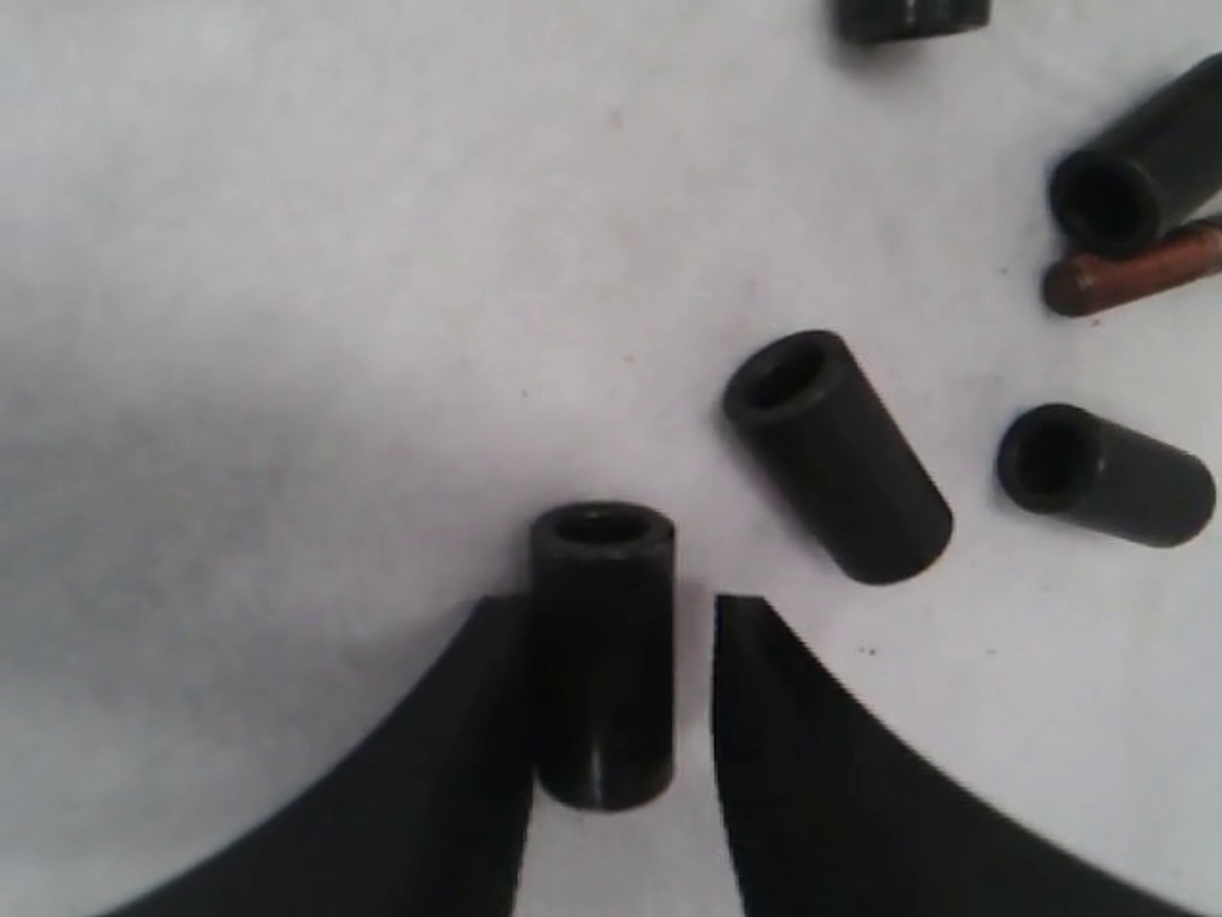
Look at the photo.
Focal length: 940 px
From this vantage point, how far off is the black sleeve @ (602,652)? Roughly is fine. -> 0.10 meters
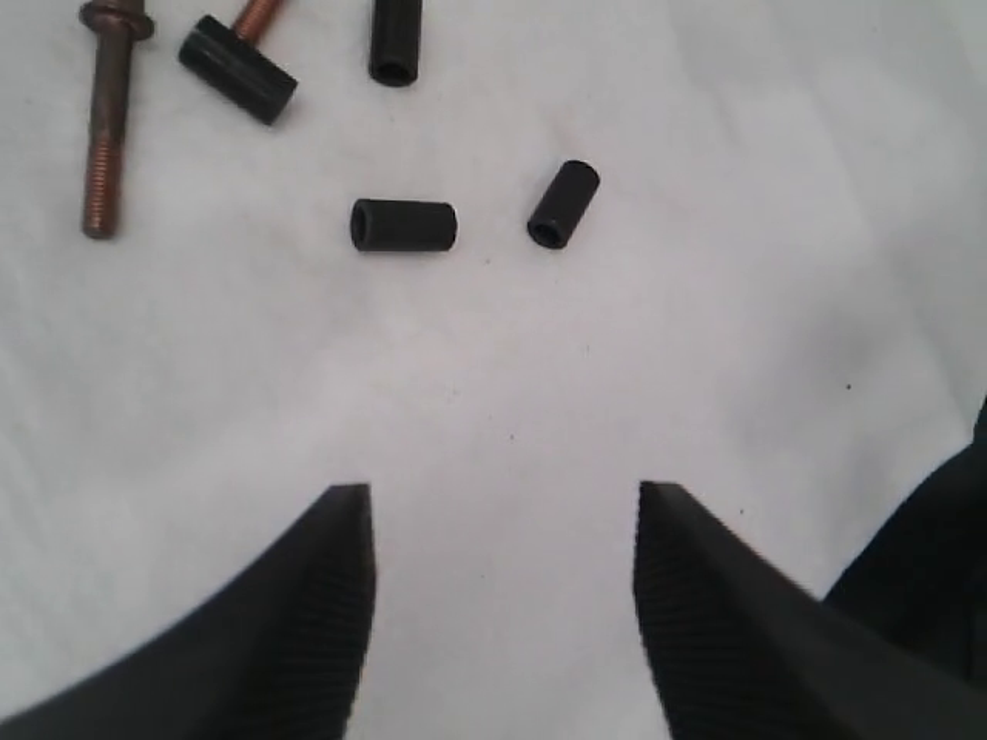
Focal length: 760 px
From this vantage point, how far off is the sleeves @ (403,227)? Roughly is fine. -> 0.26 meters
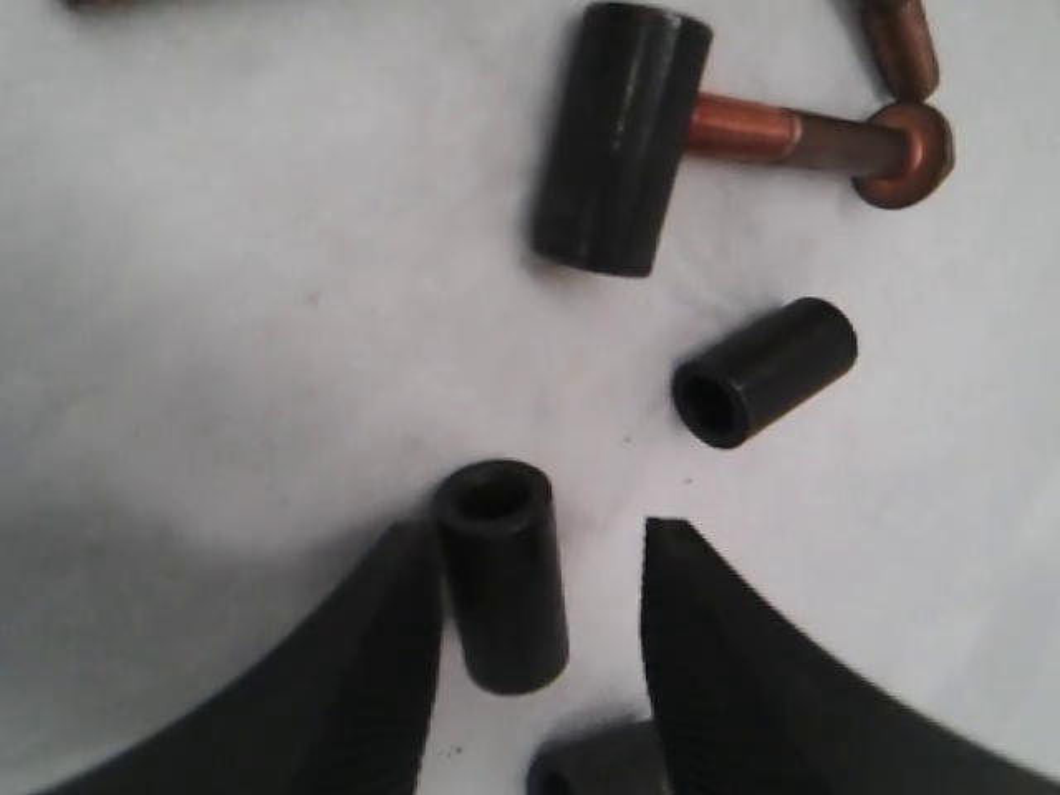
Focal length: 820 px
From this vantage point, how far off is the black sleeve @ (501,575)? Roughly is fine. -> 0.11 meters
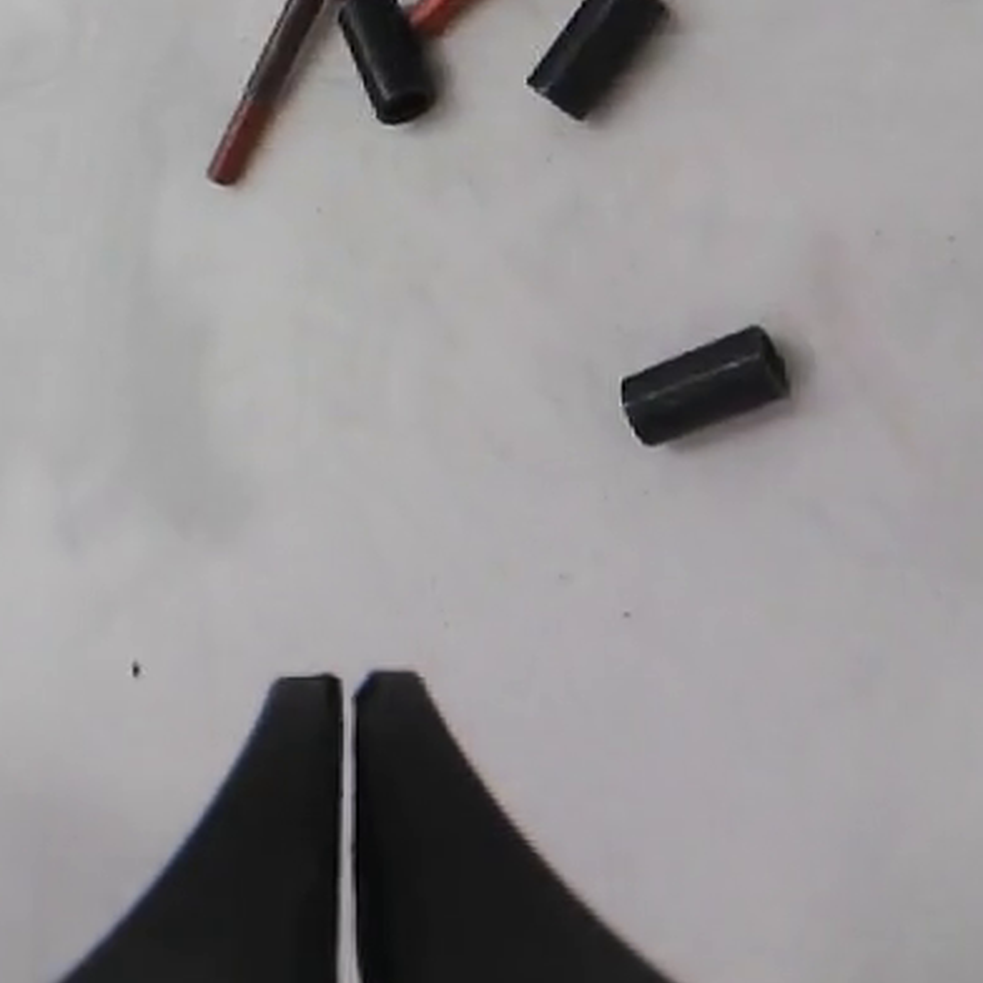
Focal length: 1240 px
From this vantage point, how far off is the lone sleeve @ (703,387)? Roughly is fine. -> 0.28 meters
